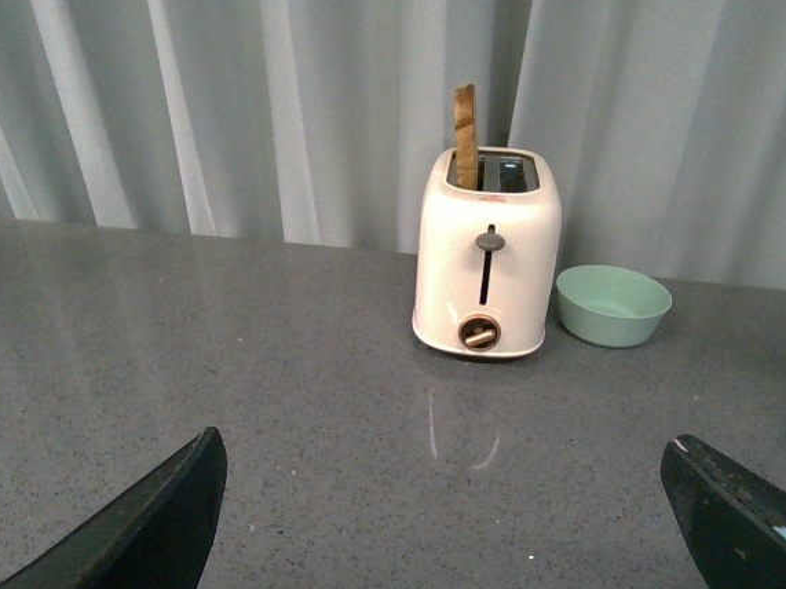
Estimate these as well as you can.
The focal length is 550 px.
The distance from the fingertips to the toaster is 14.8 inches.
